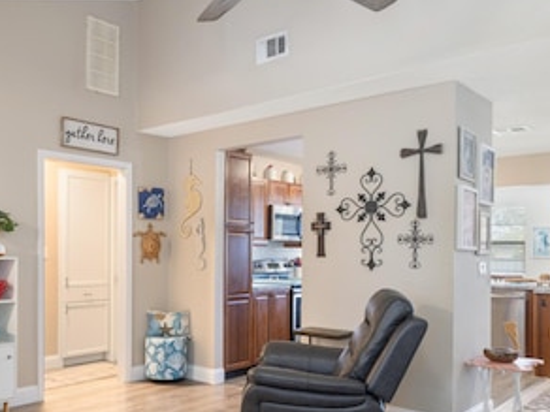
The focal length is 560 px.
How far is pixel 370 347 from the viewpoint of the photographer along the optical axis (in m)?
3.19

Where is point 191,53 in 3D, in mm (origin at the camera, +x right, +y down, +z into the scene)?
(-792, -1371, 5188)

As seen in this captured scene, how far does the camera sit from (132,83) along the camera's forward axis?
5.53 m

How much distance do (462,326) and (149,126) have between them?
3.34 metres

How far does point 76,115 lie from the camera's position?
194 inches

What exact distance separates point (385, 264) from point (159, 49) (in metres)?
2.96

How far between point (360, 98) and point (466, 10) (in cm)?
106

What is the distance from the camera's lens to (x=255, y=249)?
21.0 feet

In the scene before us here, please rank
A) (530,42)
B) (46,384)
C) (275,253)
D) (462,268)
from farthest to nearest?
1. (275,253)
2. (46,384)
3. (462,268)
4. (530,42)

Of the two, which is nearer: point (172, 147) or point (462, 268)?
point (462, 268)

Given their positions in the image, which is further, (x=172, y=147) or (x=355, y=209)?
(x=172, y=147)

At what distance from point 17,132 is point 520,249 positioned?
26.7 ft

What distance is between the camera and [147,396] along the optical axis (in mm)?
4763

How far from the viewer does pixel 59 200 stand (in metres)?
6.01

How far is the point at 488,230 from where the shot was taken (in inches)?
183

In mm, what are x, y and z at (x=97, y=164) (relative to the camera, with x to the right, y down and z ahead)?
(-1685, -381, 5124)

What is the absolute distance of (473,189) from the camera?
14.3 ft

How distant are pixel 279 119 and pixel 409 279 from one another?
1830mm

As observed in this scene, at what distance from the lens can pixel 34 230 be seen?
14.8 feet

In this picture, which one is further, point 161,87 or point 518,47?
point 161,87

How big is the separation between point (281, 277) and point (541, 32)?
3.90m

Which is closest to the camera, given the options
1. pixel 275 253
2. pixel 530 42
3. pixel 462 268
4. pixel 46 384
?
pixel 530 42

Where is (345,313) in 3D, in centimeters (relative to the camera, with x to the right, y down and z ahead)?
(55, 88, 455)
